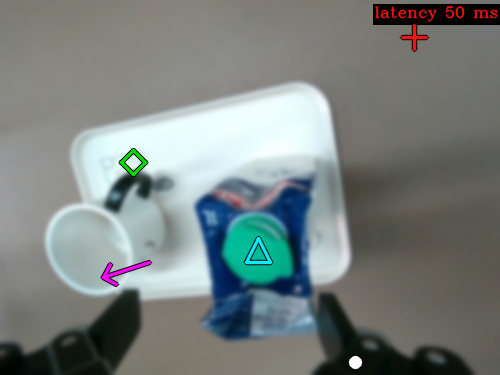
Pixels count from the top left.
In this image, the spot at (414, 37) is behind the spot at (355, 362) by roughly 0.195m.
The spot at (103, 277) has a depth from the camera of 0.325m.
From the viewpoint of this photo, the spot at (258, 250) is 0.147m away.
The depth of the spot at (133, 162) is 0.365m.
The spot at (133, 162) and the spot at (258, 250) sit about 0.269m from each other.
